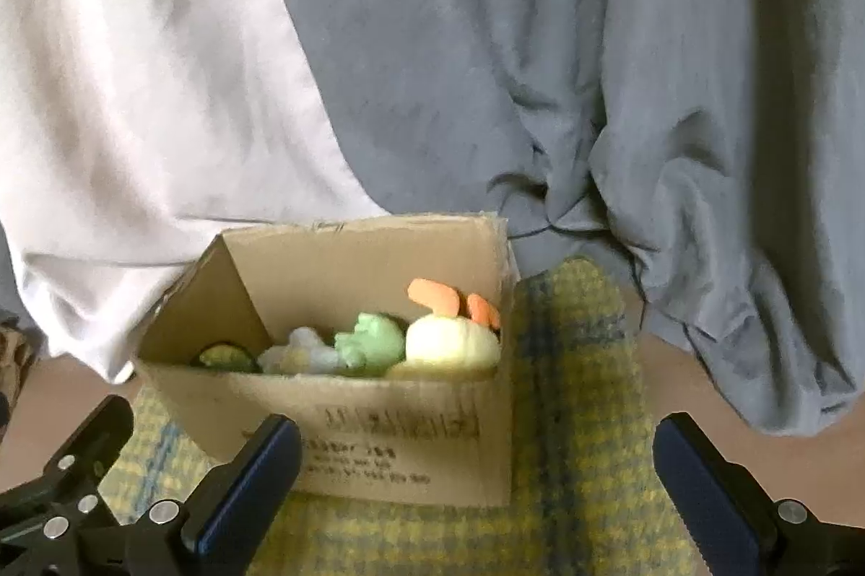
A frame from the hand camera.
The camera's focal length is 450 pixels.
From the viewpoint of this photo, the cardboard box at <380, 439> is 22.5cm away.
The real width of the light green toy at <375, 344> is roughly 4.9cm.
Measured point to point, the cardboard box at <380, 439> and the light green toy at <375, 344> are 9.9cm apart.
